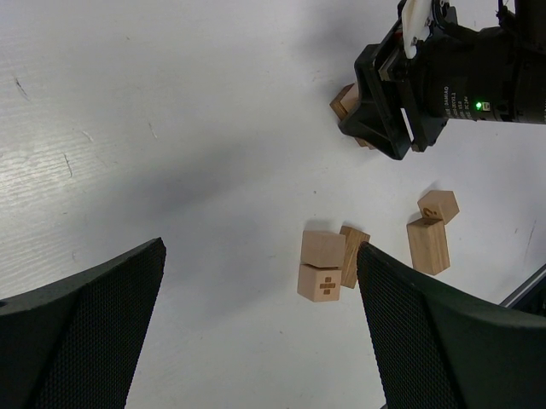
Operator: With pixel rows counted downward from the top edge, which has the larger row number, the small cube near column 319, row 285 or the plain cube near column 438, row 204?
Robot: The small cube
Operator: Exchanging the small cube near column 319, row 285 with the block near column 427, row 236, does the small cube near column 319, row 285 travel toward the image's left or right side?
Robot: Right
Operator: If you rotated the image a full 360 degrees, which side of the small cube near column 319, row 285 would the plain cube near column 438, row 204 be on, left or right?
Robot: Right
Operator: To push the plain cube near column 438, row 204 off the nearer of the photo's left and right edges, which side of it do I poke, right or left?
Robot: Left
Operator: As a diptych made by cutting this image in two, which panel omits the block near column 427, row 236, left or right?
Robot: Left
